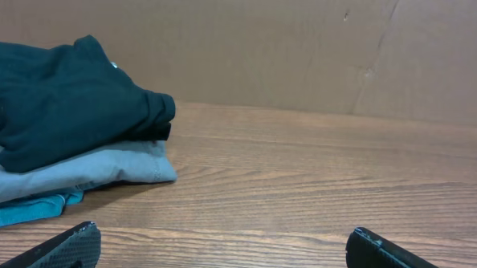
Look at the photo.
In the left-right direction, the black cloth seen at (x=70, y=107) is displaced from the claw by 167 mm to the left.
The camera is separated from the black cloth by 279 mm.
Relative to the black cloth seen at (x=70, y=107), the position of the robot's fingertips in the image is lower.
